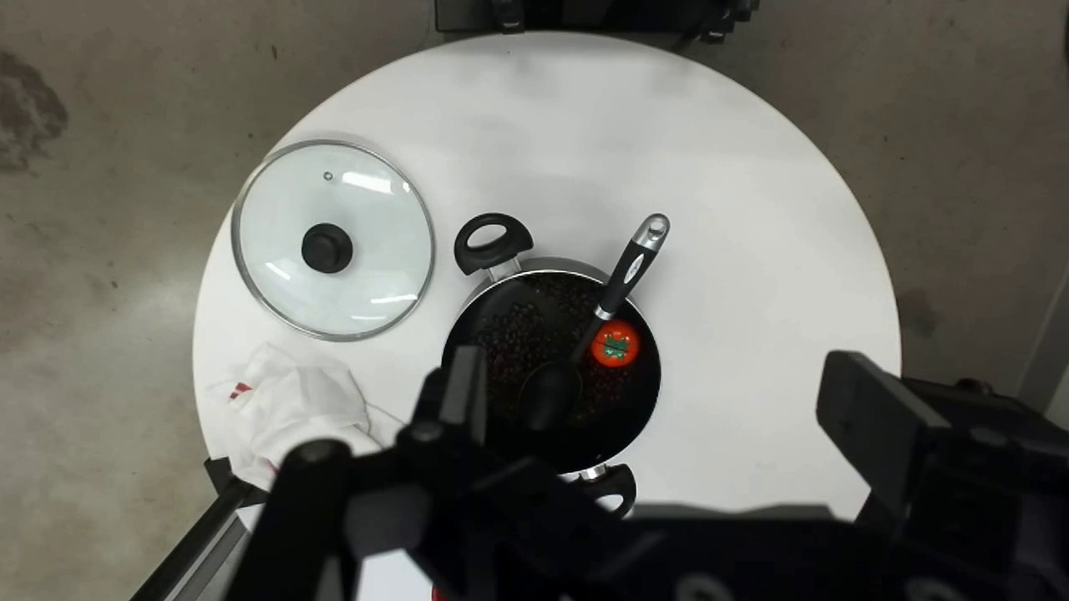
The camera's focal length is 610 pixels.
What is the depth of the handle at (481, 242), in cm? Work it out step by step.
Physical size ≈ 7.9 cm
Opposite edges: (454, 253), (522, 226)
Size in pixels = √((522 − 454)² + (253 − 226)²) = 73 px
Distance from the camera = focal length × physical size / size in pixels = 610 × 7.9 / 73 = 66.0 cm
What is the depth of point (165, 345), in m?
1.642
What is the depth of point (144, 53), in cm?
143.1
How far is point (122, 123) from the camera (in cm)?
148.0
